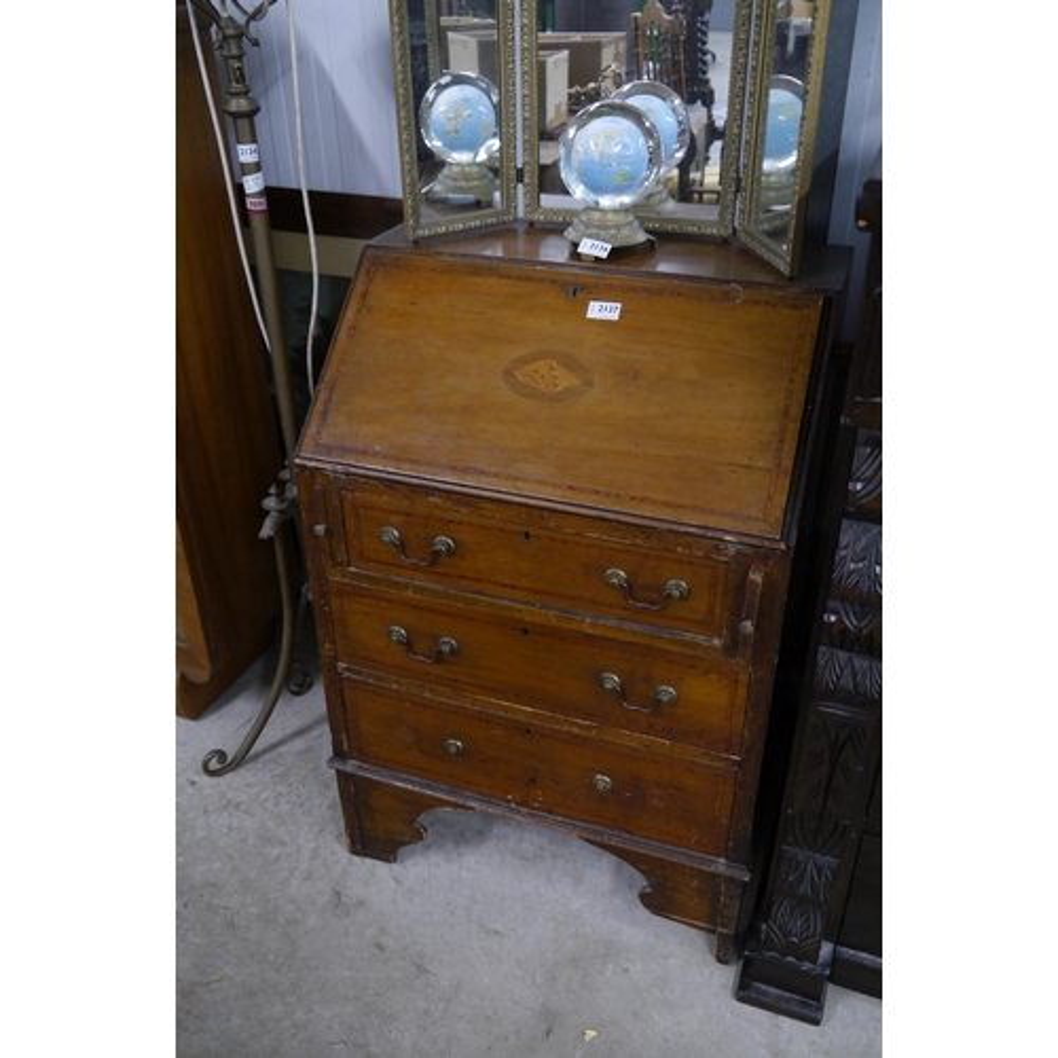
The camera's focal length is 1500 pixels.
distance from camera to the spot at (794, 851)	7.7 ft
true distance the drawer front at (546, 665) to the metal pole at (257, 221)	3.1 ft
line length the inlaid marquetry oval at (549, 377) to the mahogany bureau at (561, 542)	0.8 ft
